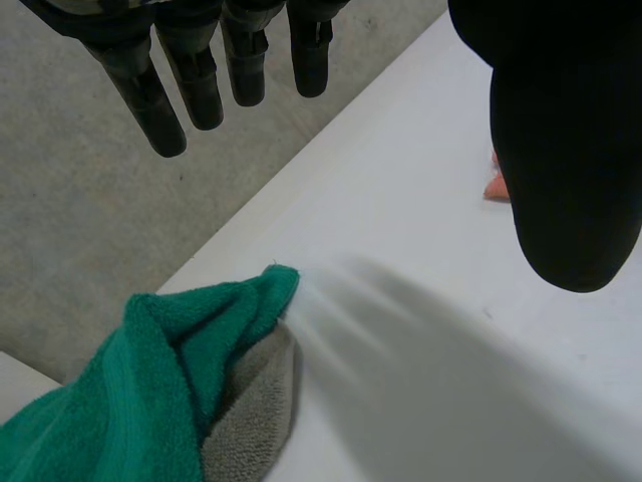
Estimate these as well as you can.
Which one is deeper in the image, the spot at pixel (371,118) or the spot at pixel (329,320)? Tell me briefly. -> The spot at pixel (371,118) lies farther out.
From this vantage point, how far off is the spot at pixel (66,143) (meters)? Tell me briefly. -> About 0.55 metres.
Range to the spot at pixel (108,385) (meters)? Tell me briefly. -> I'd say 0.25 metres.
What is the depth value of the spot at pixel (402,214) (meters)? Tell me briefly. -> About 0.32 metres.
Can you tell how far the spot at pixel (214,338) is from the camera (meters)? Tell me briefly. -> About 0.27 metres from the camera.
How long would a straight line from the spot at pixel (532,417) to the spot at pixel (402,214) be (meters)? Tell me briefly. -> ~0.19 metres
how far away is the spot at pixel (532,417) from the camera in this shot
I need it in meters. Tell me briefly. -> That's 0.16 metres.
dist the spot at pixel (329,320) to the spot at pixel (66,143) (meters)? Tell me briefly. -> I get 0.49 metres.
